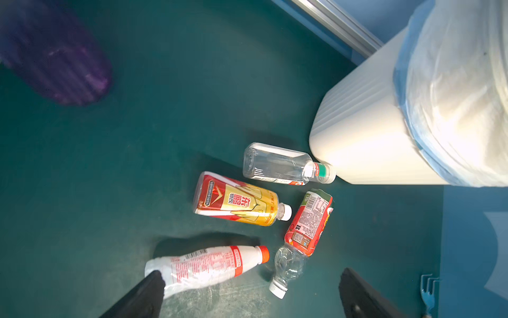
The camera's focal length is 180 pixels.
1. how far to the bottle near [272, 163] from the fingertips
[meters]
0.256 m
